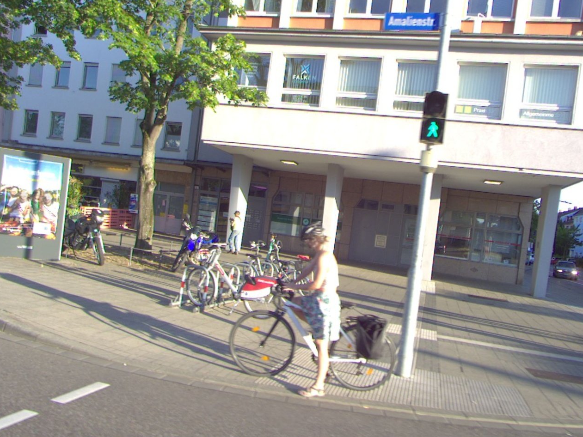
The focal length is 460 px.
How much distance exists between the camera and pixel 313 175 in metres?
23.3

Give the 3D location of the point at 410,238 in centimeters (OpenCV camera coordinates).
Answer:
(579, 94, 2174)

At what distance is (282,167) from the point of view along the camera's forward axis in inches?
881

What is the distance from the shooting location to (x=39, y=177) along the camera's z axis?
1081 centimetres

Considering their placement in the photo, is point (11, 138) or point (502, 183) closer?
point (502, 183)

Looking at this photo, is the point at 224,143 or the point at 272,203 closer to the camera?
the point at 224,143

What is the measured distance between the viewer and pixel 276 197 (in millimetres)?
24112

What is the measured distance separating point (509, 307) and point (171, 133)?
71.5ft

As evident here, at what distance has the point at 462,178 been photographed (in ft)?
57.2

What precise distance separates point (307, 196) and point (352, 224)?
3.21m

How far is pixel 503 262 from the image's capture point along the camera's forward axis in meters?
21.7

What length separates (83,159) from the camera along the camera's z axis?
2733cm

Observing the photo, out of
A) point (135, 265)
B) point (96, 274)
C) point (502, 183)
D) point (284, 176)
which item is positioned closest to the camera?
point (96, 274)

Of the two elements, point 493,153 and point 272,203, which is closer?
point 493,153

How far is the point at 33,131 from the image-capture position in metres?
31.2

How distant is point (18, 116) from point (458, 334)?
30.0 metres

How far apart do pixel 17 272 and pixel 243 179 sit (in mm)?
11985

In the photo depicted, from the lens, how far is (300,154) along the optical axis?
55.9ft

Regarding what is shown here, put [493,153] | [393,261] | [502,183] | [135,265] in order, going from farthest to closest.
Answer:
[393,261], [502,183], [493,153], [135,265]

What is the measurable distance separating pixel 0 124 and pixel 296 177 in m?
19.5

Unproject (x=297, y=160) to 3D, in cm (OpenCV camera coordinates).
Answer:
(28, -228, 1880)

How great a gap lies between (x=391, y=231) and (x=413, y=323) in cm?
1717

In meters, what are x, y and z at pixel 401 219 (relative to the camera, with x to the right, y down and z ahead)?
(5.36, 0.05, 21.86)
